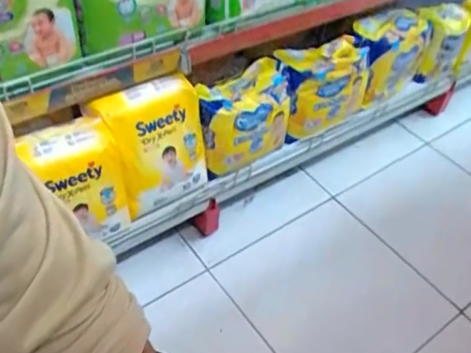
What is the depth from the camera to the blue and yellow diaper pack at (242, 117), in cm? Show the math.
Opposite edges: (202, 134), (289, 98)
Actual size parallel to the image plane ≈ 19.9 cm
Apparent size = sqrt((289 - 202)^2 + (134 - 98)^2) = 94 px
Focal length ≈ 490 px
Depth = focal length * actual size / apparent size = 490 * 19.9 / 94 = 103.7 cm
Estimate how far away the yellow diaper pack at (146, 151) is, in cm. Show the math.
Opposite edges: (130, 87), (180, 196)
Actual size parallel to the image plane ≈ 22.7 cm
Apparent size = sqrt((180 - 130)^2 + (196 - 87)^2) = 120 px
Depth = focal length * actual size / apparent size = 490 * 22.7 / 120 = 92.7 cm
